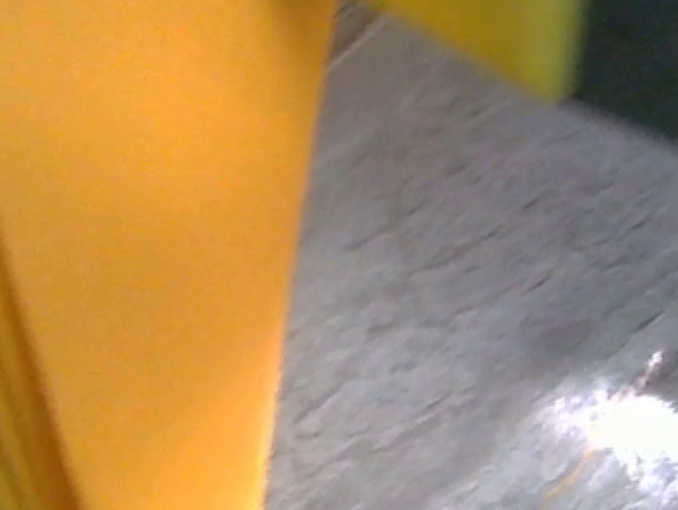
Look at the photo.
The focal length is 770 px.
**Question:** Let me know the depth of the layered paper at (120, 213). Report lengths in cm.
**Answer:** 8.2 cm

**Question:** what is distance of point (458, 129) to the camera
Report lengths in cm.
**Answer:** 11.6 cm

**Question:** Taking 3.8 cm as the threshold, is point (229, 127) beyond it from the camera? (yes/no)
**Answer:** yes

